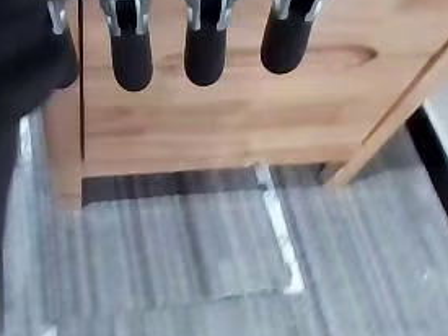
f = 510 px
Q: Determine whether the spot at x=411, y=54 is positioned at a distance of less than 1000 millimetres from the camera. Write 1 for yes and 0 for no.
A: 1
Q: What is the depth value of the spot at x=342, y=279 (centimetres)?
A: Its depth is about 70.2 centimetres.
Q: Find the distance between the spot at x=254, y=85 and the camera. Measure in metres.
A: I'd estimate 0.510 metres.
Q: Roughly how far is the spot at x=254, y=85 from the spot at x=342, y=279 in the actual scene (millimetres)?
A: Around 321 millimetres.
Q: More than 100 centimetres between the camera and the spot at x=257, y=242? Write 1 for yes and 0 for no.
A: 0
